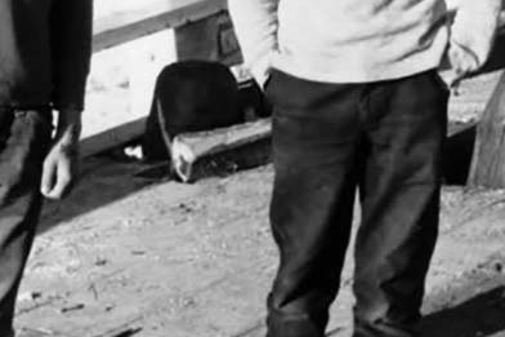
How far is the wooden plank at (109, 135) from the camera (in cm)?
671.5
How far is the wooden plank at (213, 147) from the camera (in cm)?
623.8
